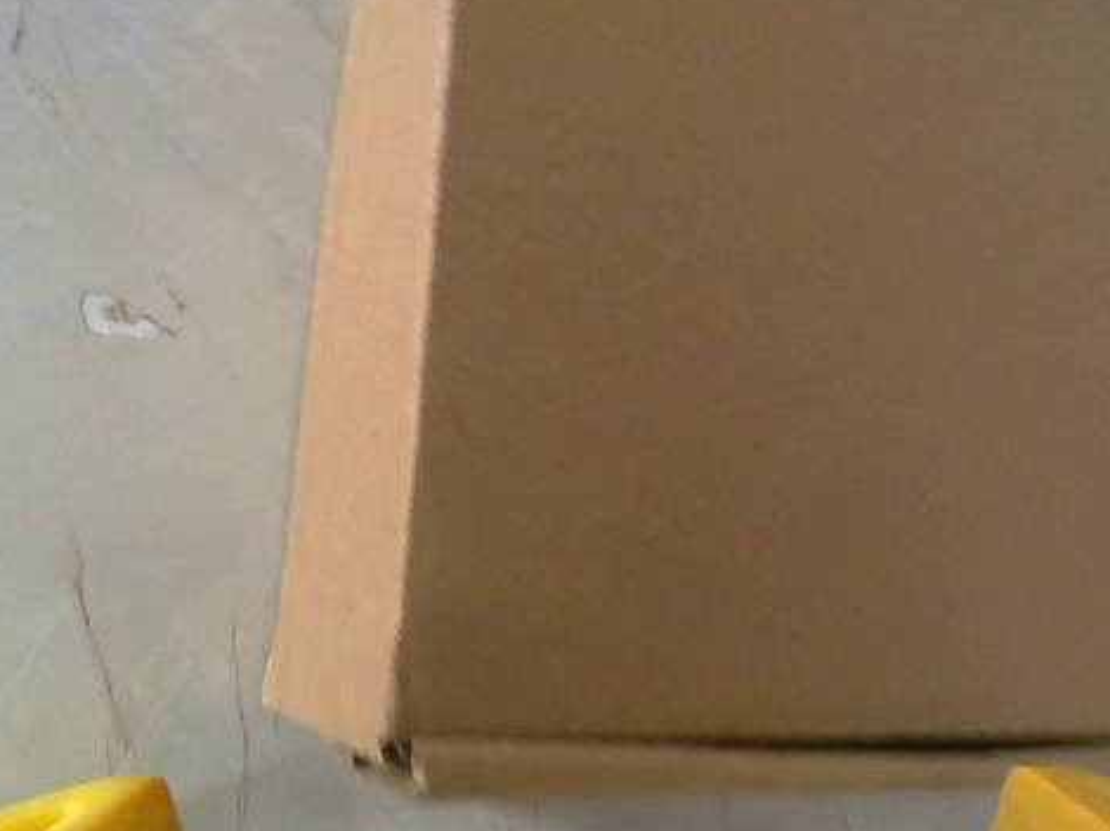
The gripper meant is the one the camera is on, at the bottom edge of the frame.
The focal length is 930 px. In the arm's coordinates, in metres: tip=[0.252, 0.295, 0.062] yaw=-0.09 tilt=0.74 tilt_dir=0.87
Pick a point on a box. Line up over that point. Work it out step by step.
Box: at (844, 334)
Going straight down, the gripper lands at: (587, 827)
Gap right in the picture ≈ 0.035 m
Gap up in the picture ≈ 0.054 m
Picture right, in the arm's axes = (cos(yaw), sin(yaw)) = (cos(-0.09), sin(-0.09)) = (0.996, -0.090)
Picture up, in the arm's axes = (-sin(yaw), cos(yaw)) = (0.090, 0.996)
Move = gap right × picture right + gap up × picture up = 0.035 × (0.996, -0.090) + 0.054 × (0.090, 0.996) = (0.040, 0.051) m
New position = tip + move = (0.252, 0.295) + (0.040, 0.051) = (0.292, 0.346) m
Distance to move = √(0.040² + 0.051²) = 0.065 m
Already lined up (within 0.02 m)? 0.065 ≥ 0.02, so no
